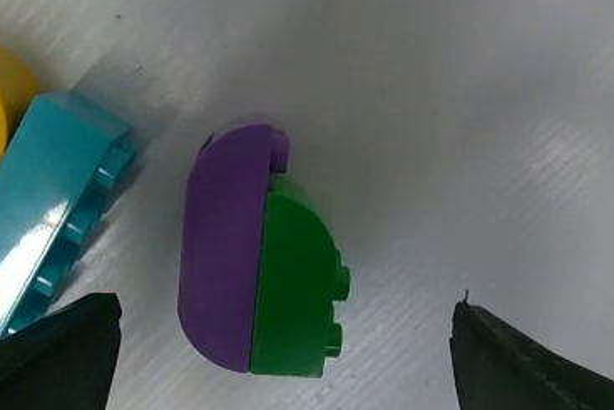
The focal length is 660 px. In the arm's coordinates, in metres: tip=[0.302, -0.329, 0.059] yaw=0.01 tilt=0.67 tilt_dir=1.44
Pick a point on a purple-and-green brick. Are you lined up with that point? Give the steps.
Purple-and-green brick: pixel (260, 271)
Spot straight below the gripper: (277, 299)
Offset right in the picture ≈ -0.004 m
Offset up in the picture ≈ 0.007 m
Picture right, in the arm's axes = (cos(yaw), sin(yaw)) = (cos(0.01), sin(0.01)) = (1.000, 0.010)
Picture up, in the arm's axes = (-sin(yaw), cos(yaw)) = (-0.010, 1.000)
Move = offset right × picture right + offset up × picture up = -0.004 × (1.000, 0.010) + 0.007 × (-0.010, 1.000) = (-0.004, 0.007) m
Target = tip + move = (0.302, -0.329) + (-0.004, 0.007) = (0.298, -0.322) m
Distance to move = √((-0.004)² + 0.007²) = 0.008 m
Lined up (within 0.02 m)? 0.008 < 0.02, so yes
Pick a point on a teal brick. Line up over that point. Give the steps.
Teal brick: pixel (34, 236)
Spot straight below the gripper: (277, 299)
Offset right in the picture ≈ -0.056 m
Offset up in the picture ≈ 0.017 m
Picture right, in the arm's axes = (cos(yaw), sin(yaw)) = (cos(0.01), sin(0.01)) = (1.000, 0.010)
Picture up, in the arm's axes = (-sin(yaw), cos(yaw)) = (-0.010, 1.000)
Move = offset right × picture right + offset up × picture up = -0.056 × (1.000, 0.010) + 0.017 × (-0.010, 1.000) = (-0.056, 0.016) m
Target = tip + move = (0.302, -0.329) + (-0.056, 0.016) = (0.246, -0.313) m
Distance to move = √((-0.056)² + 0.016²) = 0.058 m
Lined up already (within 0.02 m)? 0.058 ≥ 0.02, so no
